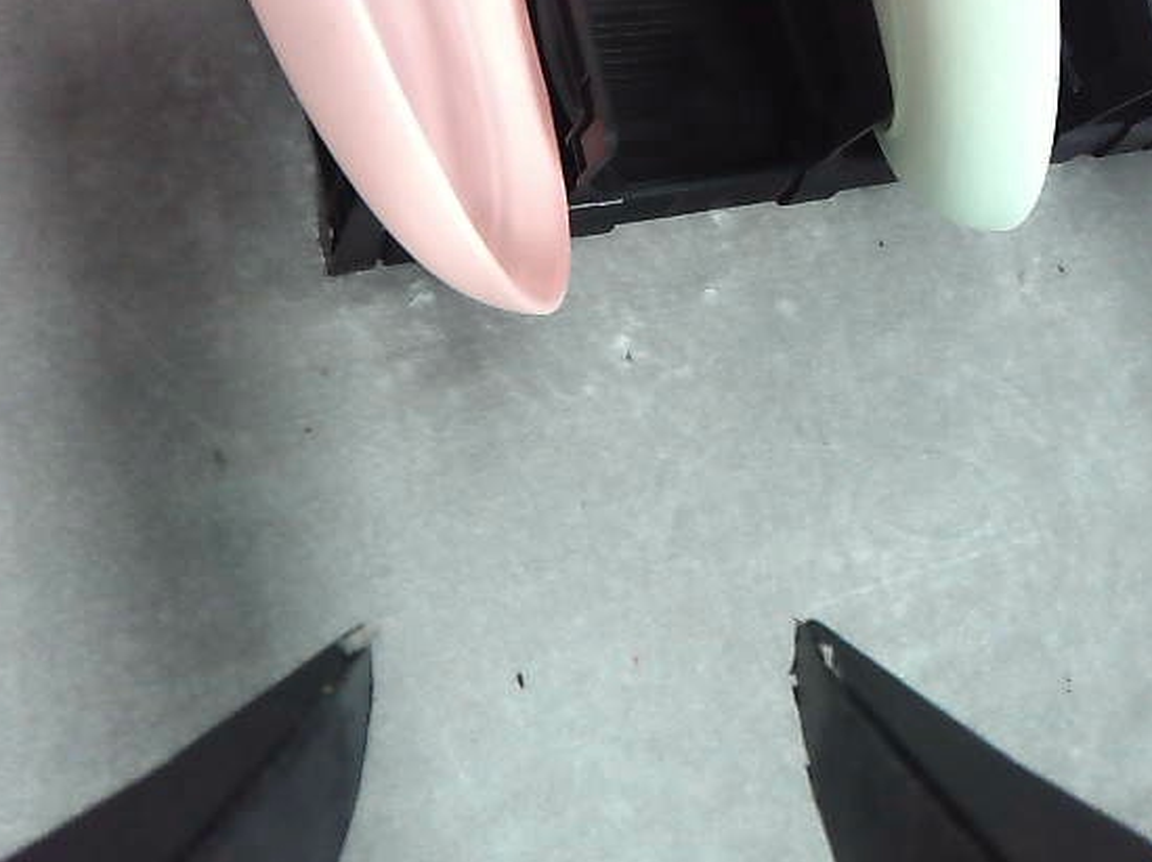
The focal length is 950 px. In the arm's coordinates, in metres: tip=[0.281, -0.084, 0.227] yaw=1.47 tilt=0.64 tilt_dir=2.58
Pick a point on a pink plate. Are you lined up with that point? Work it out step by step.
Pink plate: pixel (418, 141)
Going straight down, the gripper lands at: (397, 637)
Gap right in the image ≈ -0.019 m, ignoring height (the point only appears right of the landing spot because of the viewpoint)
Gap up in the image ≈ 0.095 m
Image right, in the arm's axes = (cos(yaw), sin(yaw)) = (cos(1.47), sin(1.47)) = (0.101, 0.995)
Image up, in the arm's axes = (-sin(yaw), cos(yaw)) = (-0.995, 0.101)
Move = gap right × image right + gap up × image up = -0.019 × (0.101, 0.995) + 0.095 × (-0.995, 0.101) = (-0.096, -0.009) m
New position = tip + move = (0.281, -0.084) + (-0.096, -0.009) = (0.185, -0.093) m
Length of the move = √((-0.096)² + (-0.009)²) = 0.096 m
Lined up (within 0.02 m)? 0.096 ≥ 0.02, so no
